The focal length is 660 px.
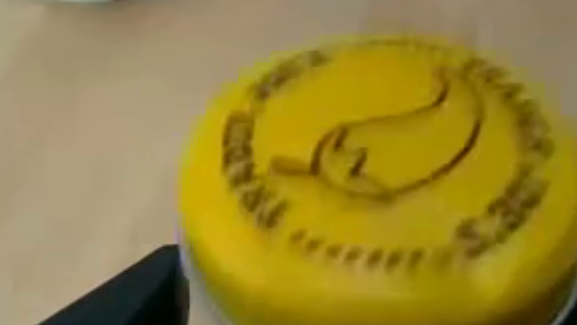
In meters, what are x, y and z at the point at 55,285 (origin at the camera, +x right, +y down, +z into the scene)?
(-0.069, 0.037, 0.193)

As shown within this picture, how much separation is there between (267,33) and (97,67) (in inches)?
2.80

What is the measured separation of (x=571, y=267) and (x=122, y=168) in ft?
0.592

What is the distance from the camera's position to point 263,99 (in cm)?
7.7

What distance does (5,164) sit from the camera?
0.751ft

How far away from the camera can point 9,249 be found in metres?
0.203

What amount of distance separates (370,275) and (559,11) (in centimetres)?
24.8

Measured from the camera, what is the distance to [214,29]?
27.9cm

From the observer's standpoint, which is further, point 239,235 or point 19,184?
point 19,184

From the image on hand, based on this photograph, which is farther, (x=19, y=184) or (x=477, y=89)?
(x=19, y=184)

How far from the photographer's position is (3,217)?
0.695 feet

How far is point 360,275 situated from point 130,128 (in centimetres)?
18.8

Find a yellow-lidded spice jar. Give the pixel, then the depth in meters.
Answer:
[386, 229], 0.066 meters

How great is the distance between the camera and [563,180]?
0.069m

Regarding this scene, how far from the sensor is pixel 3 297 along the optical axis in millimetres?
191

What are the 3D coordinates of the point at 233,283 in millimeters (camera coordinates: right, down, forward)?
(-6, 12, 66)

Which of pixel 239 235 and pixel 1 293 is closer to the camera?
pixel 239 235

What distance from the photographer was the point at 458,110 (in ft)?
0.247
